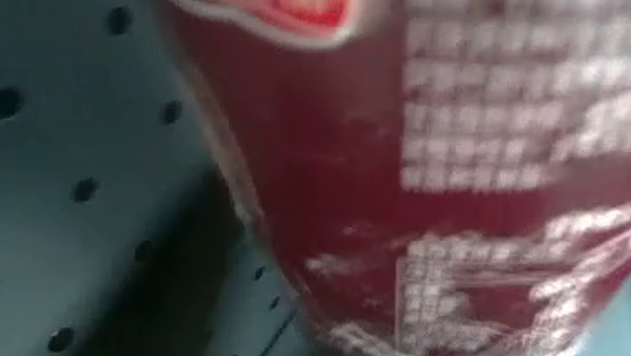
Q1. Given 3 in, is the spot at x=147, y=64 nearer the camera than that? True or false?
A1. false

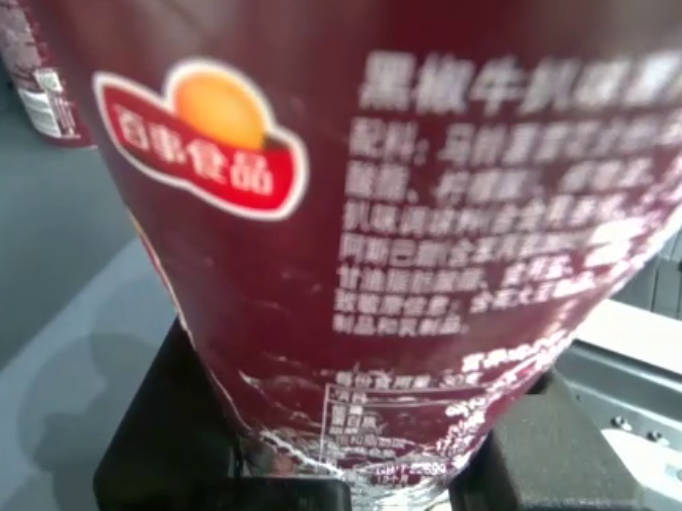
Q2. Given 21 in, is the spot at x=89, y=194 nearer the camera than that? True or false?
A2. true

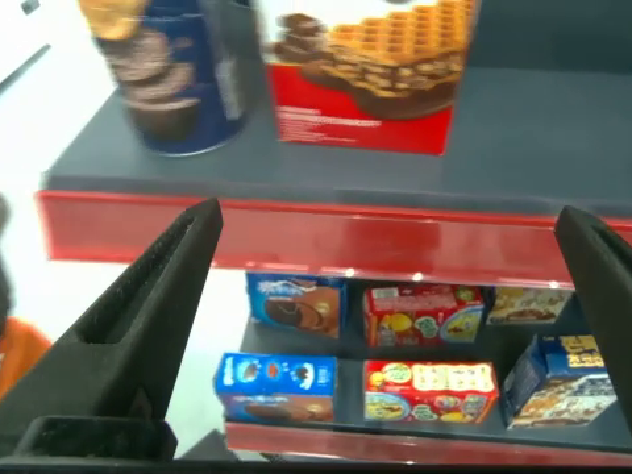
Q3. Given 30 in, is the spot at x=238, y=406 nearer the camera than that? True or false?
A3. true

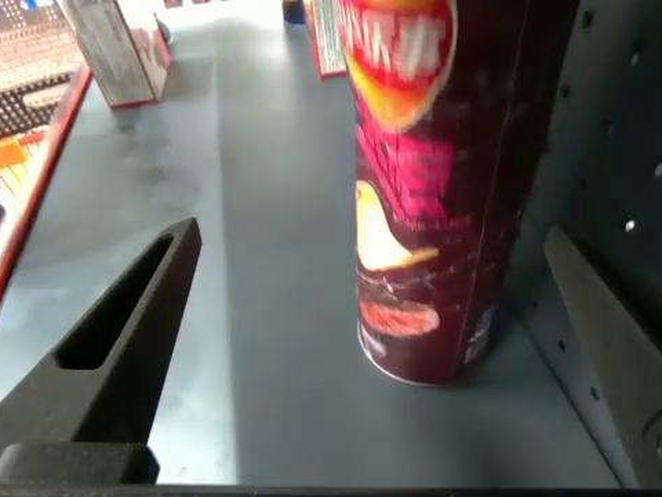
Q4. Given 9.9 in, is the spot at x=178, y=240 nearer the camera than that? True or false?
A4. true

